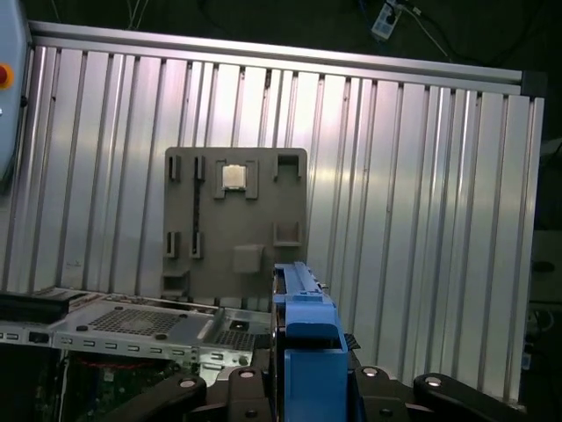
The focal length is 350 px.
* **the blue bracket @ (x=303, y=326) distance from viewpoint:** 120 mm
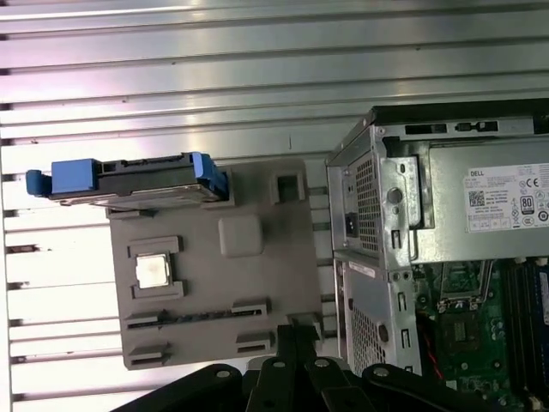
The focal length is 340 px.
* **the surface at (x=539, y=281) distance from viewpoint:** 351 mm
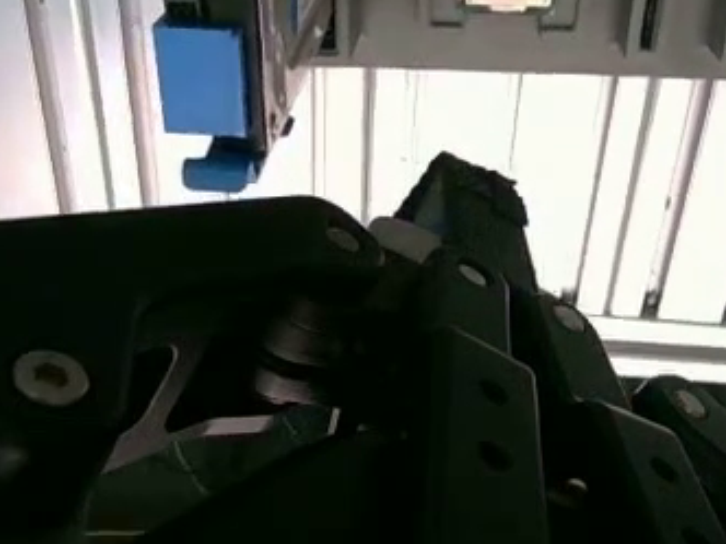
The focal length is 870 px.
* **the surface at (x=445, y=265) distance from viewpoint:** 122 mm
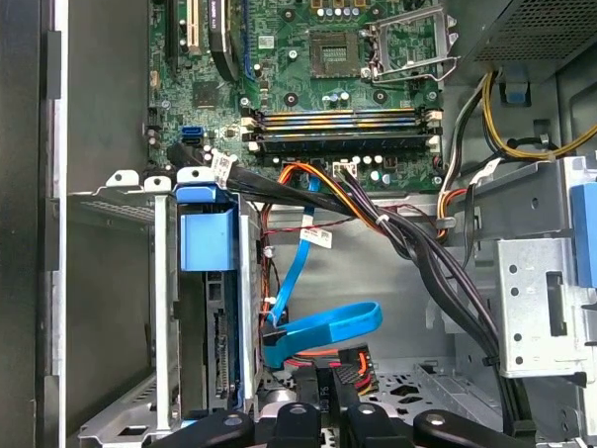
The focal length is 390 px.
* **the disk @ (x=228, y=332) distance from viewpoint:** 184 mm
